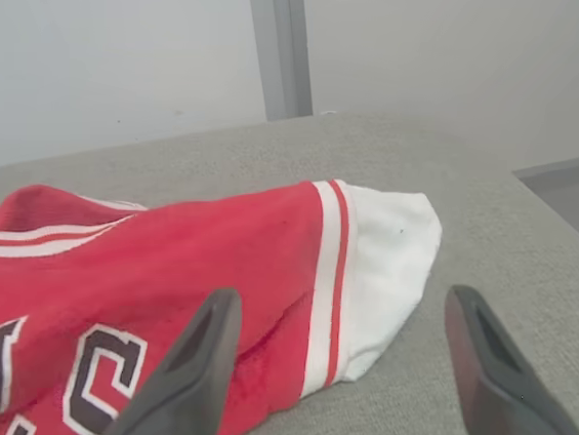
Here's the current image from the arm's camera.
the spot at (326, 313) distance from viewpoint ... 22.9 centimetres
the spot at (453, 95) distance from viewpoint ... 70.6 centimetres
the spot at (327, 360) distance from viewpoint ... 22.3 centimetres
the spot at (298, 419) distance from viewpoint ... 21.9 centimetres
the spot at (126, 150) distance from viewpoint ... 43.0 centimetres
